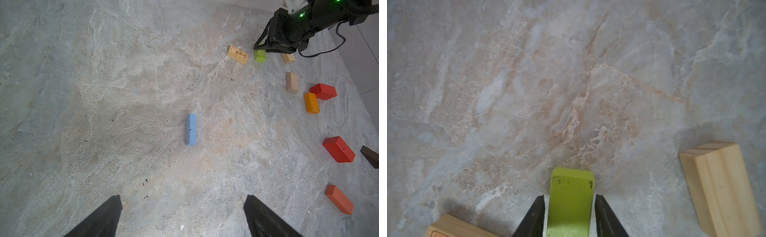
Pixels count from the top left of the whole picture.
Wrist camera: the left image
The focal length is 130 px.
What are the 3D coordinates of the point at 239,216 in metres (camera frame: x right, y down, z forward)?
(0.119, 0.174, 0.274)

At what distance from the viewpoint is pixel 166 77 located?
32.7cm

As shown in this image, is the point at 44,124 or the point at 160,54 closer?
the point at 44,124

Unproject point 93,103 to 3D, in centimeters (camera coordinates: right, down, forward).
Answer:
(-18.4, -4.3, 27.2)

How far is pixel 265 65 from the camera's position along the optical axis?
0.41 m

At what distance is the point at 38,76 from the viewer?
0.26 meters

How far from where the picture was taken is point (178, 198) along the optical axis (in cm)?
25.8

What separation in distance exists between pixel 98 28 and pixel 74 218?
382mm

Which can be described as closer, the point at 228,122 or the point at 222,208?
the point at 222,208

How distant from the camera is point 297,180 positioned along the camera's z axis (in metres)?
0.33

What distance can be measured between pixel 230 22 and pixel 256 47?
120 mm

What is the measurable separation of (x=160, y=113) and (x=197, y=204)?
7.58 inches

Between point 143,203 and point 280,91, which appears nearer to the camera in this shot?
point 143,203

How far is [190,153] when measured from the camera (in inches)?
11.33

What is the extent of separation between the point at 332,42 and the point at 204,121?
0.67 meters

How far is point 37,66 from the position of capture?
0.884ft

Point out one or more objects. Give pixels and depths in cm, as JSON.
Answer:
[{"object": "light blue block", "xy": [191, 129], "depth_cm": 27.2}]

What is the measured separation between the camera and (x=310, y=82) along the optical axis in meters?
0.44
